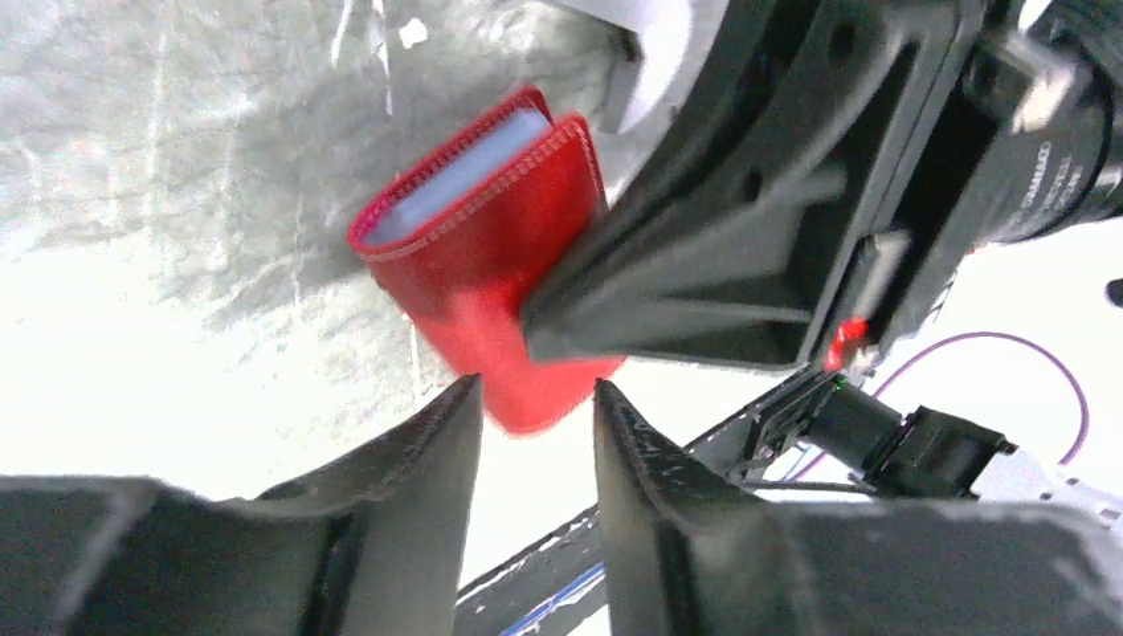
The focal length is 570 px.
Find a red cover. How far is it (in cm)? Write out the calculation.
Position in the image: (461, 270)
Opposite edges: (429, 341), (603, 194)
Apparent size = √((603 - 429)² + (341 - 194)²) = 228 px
Real size ≈ 6.8 cm
Distance from the camera = focal length × real size / apparent size = 570 × 6.8 / 228 = 17.0 cm
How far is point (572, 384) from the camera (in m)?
0.205
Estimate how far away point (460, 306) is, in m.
0.163
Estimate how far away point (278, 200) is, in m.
0.146
